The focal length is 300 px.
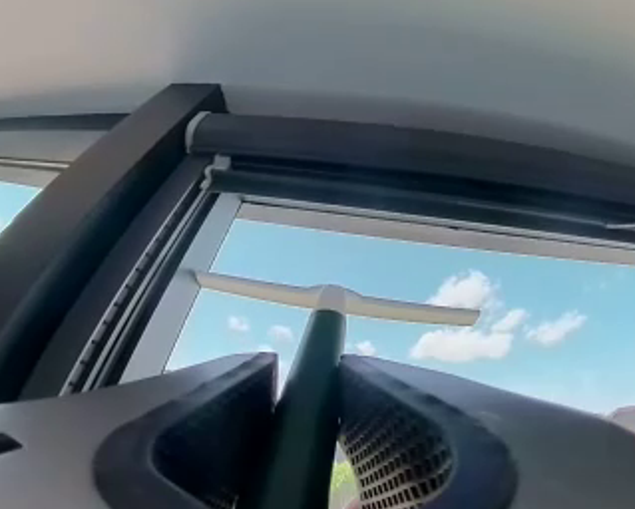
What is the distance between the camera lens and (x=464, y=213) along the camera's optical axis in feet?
0.819

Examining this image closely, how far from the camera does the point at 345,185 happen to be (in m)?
0.263

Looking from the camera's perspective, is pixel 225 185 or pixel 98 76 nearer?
pixel 225 185

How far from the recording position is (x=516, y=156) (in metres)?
0.247

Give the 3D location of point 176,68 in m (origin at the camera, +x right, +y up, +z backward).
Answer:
(-0.186, 0.239, -0.324)

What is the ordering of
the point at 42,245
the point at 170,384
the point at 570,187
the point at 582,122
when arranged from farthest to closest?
the point at 582,122
the point at 570,187
the point at 42,245
the point at 170,384

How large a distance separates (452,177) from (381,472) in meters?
0.238

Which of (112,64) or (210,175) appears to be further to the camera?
(112,64)

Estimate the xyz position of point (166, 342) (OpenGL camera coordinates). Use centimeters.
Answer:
(-12.1, -7.5, -22.9)

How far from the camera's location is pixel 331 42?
0.916ft

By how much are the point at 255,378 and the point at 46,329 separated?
0.528 feet

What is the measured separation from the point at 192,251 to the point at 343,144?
0.168 metres

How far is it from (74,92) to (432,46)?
0.542 meters

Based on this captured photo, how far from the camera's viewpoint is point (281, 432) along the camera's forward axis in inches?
3.72

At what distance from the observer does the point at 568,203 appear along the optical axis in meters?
0.242

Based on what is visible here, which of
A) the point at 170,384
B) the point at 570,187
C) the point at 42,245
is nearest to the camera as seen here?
the point at 170,384

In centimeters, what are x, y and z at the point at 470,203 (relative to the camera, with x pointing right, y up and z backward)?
(13.7, 4.2, -24.9)

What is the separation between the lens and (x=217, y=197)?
0.289m

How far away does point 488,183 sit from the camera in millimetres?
251

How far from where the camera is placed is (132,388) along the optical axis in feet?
0.235

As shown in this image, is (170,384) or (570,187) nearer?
(170,384)

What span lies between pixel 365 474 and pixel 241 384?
0.055 metres

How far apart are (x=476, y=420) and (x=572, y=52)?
1.287 ft
